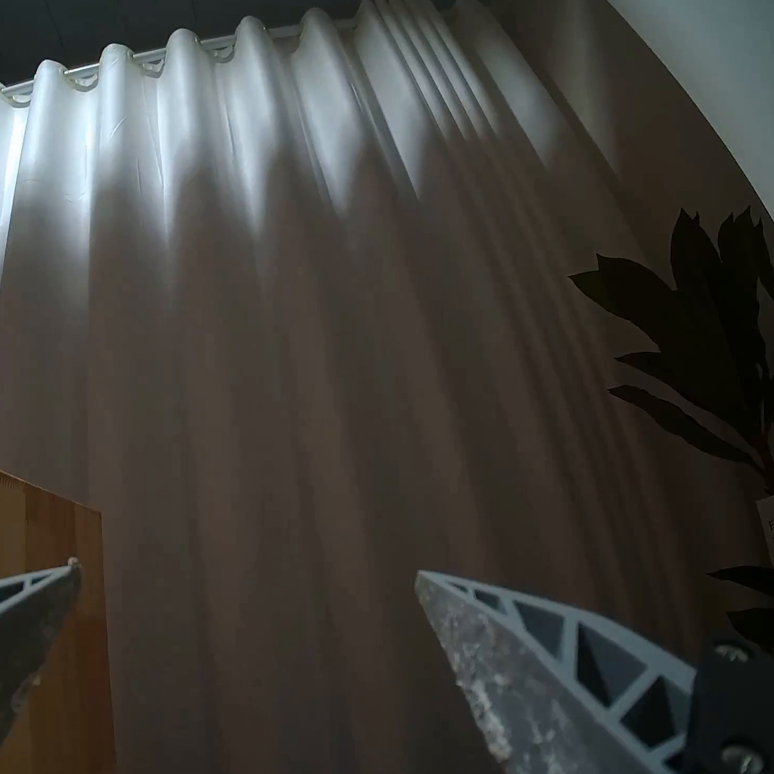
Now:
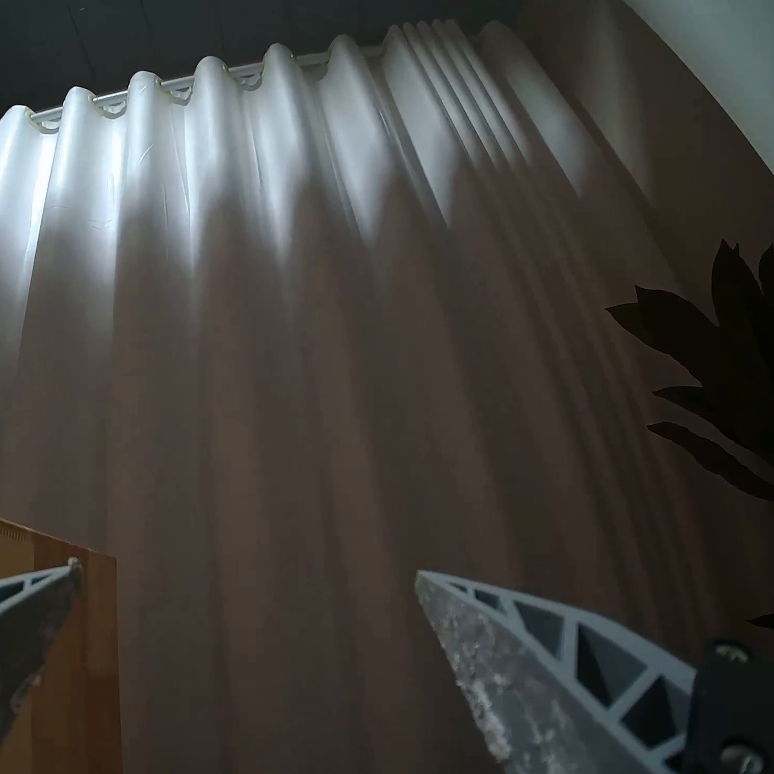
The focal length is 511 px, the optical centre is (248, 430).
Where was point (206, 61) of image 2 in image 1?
[178, 34]
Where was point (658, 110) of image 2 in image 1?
[625, 85]
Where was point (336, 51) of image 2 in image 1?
[309, 24]
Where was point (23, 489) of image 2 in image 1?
[4, 462]
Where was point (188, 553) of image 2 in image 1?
[168, 519]
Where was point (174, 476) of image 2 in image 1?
[153, 445]
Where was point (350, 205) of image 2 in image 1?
[323, 177]
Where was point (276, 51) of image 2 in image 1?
[248, 23]
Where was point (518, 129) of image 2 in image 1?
[487, 102]
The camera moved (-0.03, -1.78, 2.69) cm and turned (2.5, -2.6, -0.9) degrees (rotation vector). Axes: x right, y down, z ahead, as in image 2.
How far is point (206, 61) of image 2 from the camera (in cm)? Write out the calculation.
Match in image 1: (178, 34)
Lens distortion: too large to triangulate
Depth ≈ 154.0 cm
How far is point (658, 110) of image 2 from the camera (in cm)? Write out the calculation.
Match in image 1: (625, 85)
Lens distortion: too large to triangulate
Depth ≈ 105.9 cm
